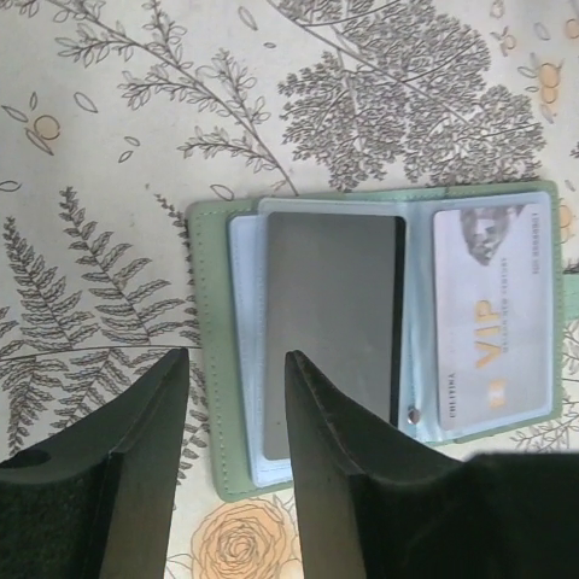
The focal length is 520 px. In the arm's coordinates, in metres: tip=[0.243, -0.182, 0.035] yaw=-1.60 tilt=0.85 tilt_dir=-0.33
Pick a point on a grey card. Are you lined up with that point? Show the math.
Grey card: at (333, 252)
Where the gripper would land, going straight down: (213, 345)
Offset right in the image ≈ 0.044 m
Offset up in the image ≈ 0.031 m
Image right, in the arm's axes = (cos(yaw), sin(yaw)) = (cos(-1.60), sin(-1.60)) = (-0.029, -1.000)
Image up, in the arm's axes = (-sin(yaw), cos(yaw)) = (1.000, -0.029)
Move = offset right · image right + offset up · image up = 0.044 · (-0.029, -1.000) + 0.031 · (1.000, -0.029) = (0.030, -0.045) m
Target = tip + move = (0.243, -0.182) + (0.030, -0.045) = (0.273, -0.227) m
Distance to move = √(0.030² + (-0.045)²) = 0.054 m
Lined up (within 0.02 m)? 0.054 ≥ 0.02, so no
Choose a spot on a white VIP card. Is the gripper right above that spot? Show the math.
White VIP card: at (492, 240)
Where the gripper would land, going straight down: (213, 345)
Offset right in the image ≈ 0.110 m
Offset up in the image ≈ 0.037 m
Image right, in the arm's axes = (cos(yaw), sin(yaw)) = (cos(-1.60), sin(-1.60)) = (-0.029, -1.000)
Image up, in the arm's axes = (-sin(yaw), cos(yaw)) = (1.000, -0.029)
Move = offset right · image right + offset up · image up = 0.110 · (-0.029, -1.000) + 0.037 · (1.000, -0.029) = (0.034, -0.111) m
Target = tip + move = (0.243, -0.182) + (0.034, -0.111) = (0.277, -0.293) m
Distance to move = √(0.034² + (-0.111)²) = 0.116 m
Lined up (within 0.02 m)? 0.116 ≥ 0.02, so no
